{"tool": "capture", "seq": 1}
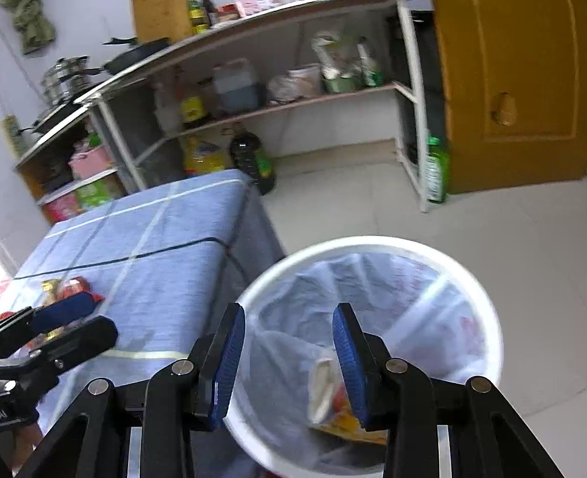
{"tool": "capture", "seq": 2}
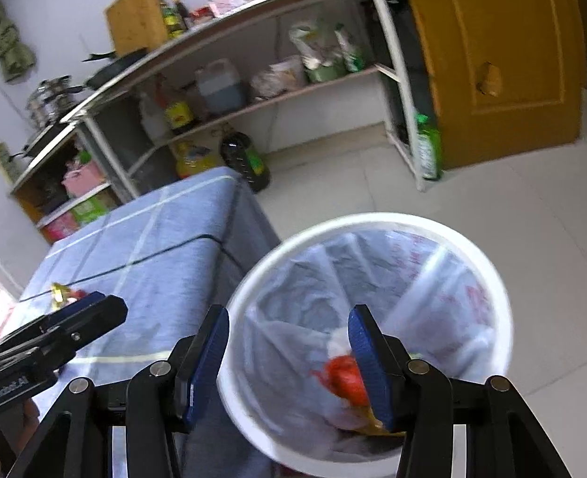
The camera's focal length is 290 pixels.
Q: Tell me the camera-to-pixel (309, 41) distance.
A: 820 mm.
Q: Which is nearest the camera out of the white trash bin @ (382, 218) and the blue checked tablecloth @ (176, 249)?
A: The white trash bin.
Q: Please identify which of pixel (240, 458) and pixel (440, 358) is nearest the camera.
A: Pixel (240, 458).
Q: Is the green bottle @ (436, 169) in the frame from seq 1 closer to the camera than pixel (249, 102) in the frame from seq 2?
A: Yep.
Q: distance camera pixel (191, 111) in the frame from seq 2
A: 1066 mm.
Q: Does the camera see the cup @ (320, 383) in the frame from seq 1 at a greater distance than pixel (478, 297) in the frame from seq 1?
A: Yep.
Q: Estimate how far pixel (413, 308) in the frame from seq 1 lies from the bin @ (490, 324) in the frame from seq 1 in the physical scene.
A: 98 mm.
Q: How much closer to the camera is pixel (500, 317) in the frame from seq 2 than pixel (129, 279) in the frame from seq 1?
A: 160 mm.
